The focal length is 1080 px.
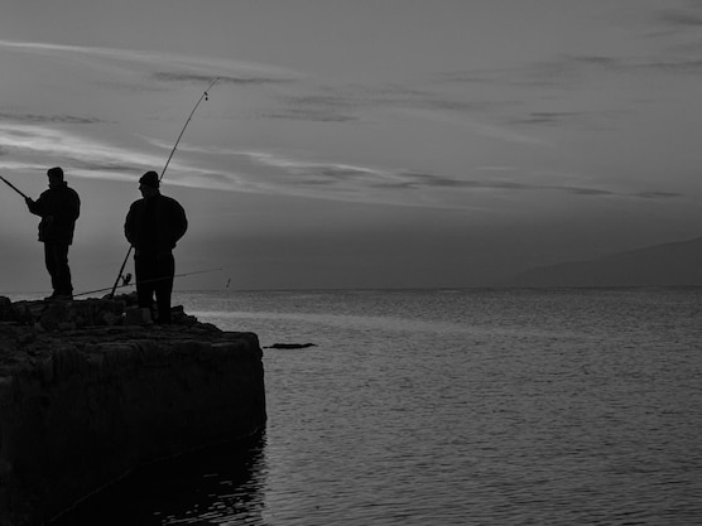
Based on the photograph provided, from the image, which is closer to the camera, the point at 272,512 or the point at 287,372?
the point at 272,512

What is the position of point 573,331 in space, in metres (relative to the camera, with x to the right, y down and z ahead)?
(10.78, 3.30, 52.48)

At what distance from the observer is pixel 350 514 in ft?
30.4

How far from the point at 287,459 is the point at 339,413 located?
4862mm

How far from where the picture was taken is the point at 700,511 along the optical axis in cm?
956

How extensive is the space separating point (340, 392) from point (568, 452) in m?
8.04

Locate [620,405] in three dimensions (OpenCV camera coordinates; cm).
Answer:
(466, 247, 1878)

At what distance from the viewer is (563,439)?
555 inches

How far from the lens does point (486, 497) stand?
33.0 ft

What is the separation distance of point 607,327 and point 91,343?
49.5m

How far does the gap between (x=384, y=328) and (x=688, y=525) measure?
47.7 metres

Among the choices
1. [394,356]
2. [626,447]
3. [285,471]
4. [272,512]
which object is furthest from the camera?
[394,356]

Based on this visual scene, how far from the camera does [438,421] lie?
1591 centimetres

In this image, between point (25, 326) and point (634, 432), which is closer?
point (25, 326)

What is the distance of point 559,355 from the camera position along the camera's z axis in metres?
34.0

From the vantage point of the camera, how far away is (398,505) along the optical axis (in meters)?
9.64

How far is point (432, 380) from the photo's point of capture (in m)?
23.8

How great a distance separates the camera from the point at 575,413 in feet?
56.9

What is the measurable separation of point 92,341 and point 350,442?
4.03 metres

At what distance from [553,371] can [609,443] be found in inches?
525

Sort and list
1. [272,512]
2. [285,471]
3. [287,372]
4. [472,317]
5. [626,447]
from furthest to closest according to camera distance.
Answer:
[472,317], [287,372], [626,447], [285,471], [272,512]

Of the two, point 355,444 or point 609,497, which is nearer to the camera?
point 609,497

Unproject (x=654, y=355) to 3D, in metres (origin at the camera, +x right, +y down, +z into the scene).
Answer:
(9.59, 2.91, 34.29)
